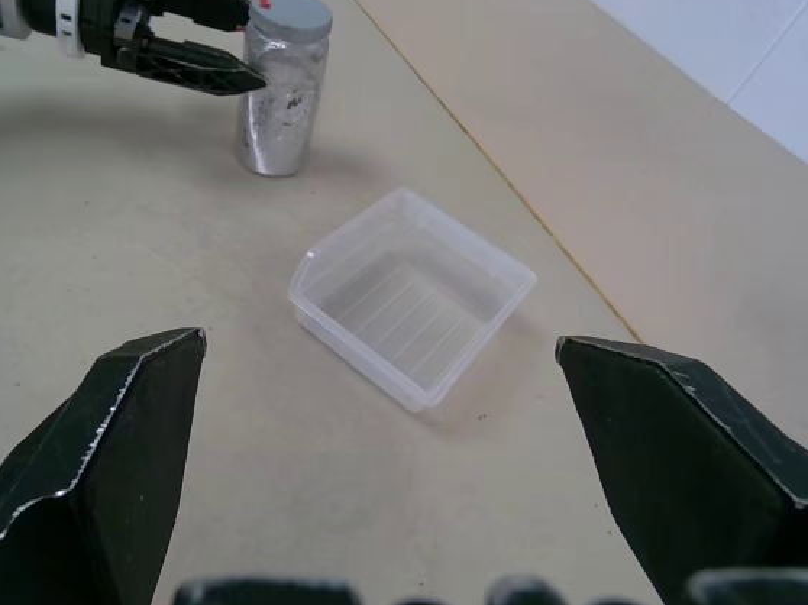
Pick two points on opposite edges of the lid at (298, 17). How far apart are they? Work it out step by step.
Physical span ≈ 4.7 cm
Edge pixels: (249, 7), (330, 24)
Span in pixels = √((330 − 249)² + (24 − 7)²) = 83 px
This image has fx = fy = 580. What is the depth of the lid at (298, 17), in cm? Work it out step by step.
Distance = focal length × physical span / span in pixels = 580 × 4.7 / 83 = 32.8 cm
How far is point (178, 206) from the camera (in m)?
0.364
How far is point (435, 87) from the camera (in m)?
0.540
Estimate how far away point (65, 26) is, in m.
0.328
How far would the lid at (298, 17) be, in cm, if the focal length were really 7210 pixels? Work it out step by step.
Distance = focal length × physical span / span in pixels = 7210 × 4.7 / 83 = 408.3 cm
